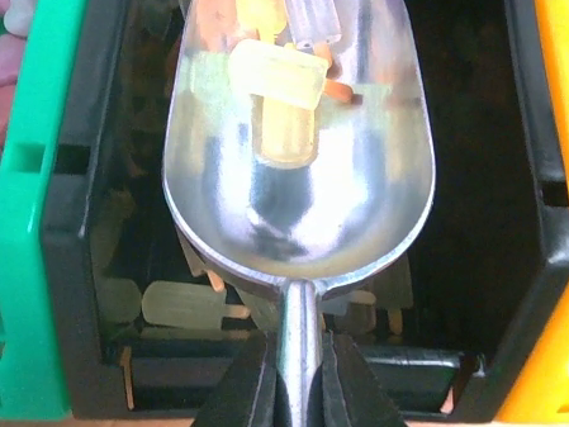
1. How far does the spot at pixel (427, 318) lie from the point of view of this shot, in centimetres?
17.1
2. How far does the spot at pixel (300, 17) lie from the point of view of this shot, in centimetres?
13.6
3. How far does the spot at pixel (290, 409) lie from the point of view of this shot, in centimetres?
7.6
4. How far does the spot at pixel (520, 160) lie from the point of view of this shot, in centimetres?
12.4
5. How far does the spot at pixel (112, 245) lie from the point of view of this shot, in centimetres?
12.6
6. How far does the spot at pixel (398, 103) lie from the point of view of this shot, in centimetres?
11.6
